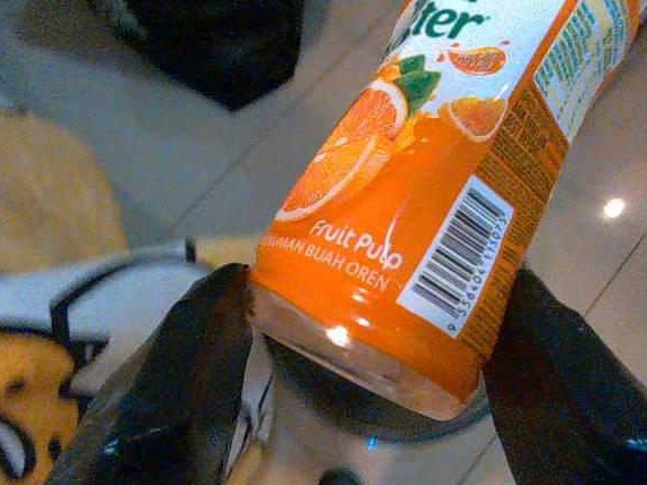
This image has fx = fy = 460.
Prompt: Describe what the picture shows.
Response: A gripper with dark fingers holds an orange fruit drink bottle with a barcode on its label above a shiny tiled floor, with a blurry cartoon-patterned item to the left.

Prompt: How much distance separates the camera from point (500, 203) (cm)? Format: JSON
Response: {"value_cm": 8.6}

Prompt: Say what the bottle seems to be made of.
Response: The bottle seems to be made of plastic with a printed wrap-around label.

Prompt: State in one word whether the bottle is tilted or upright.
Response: Tilted

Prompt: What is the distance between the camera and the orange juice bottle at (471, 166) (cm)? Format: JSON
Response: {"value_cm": 8.4}

